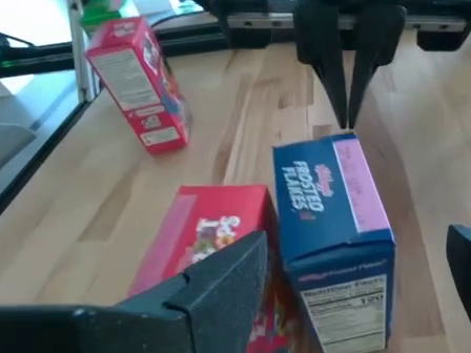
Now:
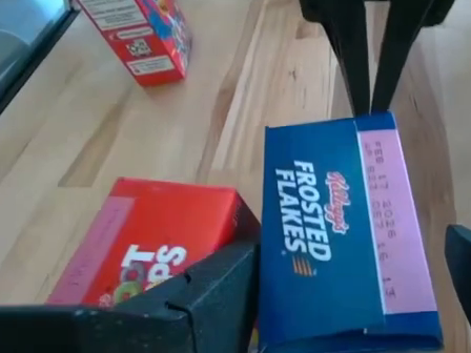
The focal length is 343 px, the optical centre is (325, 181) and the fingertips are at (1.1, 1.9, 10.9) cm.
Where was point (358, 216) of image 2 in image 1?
[338, 186]
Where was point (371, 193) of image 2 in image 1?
[345, 174]
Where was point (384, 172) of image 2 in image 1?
[352, 162]
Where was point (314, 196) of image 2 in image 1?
[309, 179]
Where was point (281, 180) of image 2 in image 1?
[286, 172]
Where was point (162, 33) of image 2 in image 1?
[171, 109]
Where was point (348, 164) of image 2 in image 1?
[329, 159]
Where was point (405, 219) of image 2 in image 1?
[367, 185]
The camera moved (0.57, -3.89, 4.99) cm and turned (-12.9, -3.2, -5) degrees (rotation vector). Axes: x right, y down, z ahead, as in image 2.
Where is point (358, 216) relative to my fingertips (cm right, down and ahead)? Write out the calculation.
Same point in image 1: (338, 186)
Lens distortion: small
Corrected for the turn = (338, 186) rotated by (12.9, 3.2, 5) degrees = (361, 110)
Shift in y = 110 − 216 = -106 px
Pixels from centre = 110 − 181 = -71 px
Depth = (focal length × move down − pixels from centre × move ahead) ÷ shift = (343 × (-3.89) − (-71) × 4.99) ÷ (-106) = (-1334.27 − (-354.29)) ÷ (-106) = -979.98 ÷ (-106) = 9.2 cm
Right of the camera = (x − centre x) × depth ÷ focal length = (358 − 325) × 9.2 ÷ 343 = 0.9 cm
Down from the camera = (y − centre y) × depth ÷ focal length = (216 − 181) × 9.2 ÷ 343 = 0.9 cm
Offset = (right, down, depth) − fingertips = (0.9, 0.9, 9.2) − (1.1, 1.9, 10.9) = (-0.2, -1.0, -1.7) cm
Would the fingertips close on that exact spot? maybe
